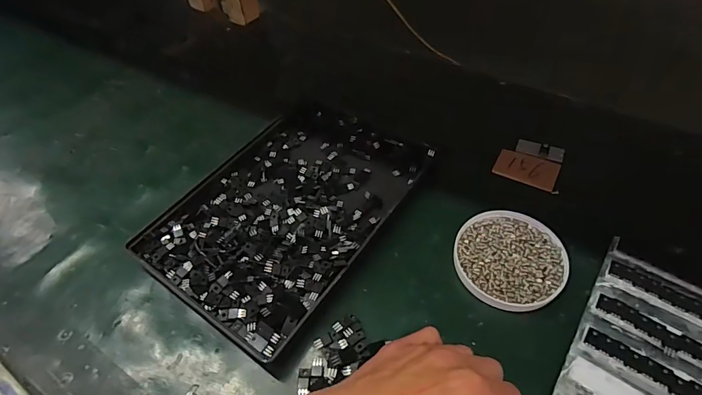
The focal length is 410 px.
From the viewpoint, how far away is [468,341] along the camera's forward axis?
1.132ft

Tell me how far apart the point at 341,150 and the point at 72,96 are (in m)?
0.420

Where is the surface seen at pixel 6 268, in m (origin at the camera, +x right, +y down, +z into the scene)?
(-0.353, 0.072, 0.419)

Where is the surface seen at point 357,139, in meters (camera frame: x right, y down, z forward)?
(0.007, -0.070, 0.490)

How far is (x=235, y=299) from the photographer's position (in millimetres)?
364

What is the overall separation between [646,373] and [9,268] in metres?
0.586

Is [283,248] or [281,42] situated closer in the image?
[283,248]

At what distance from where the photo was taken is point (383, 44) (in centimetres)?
73.3

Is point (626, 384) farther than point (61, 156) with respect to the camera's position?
No

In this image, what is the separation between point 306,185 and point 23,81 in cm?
53.8

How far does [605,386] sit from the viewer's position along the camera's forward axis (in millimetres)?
307

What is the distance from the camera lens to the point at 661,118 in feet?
4.648

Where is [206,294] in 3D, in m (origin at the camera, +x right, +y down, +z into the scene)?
(-0.130, 0.087, 0.367)

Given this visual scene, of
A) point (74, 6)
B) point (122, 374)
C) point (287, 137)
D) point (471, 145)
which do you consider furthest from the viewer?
point (74, 6)

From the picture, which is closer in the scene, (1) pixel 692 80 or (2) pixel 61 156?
(2) pixel 61 156

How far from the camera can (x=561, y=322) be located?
346 mm

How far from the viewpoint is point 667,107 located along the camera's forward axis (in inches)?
55.85

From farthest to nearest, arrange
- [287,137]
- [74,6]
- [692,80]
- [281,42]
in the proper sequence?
[692,80] → [74,6] → [281,42] → [287,137]

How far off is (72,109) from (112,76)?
0.240 feet

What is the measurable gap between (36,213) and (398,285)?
1.325 ft

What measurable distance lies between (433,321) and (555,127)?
31.5cm

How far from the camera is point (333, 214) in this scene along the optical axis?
0.414 m

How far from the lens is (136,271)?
406 mm
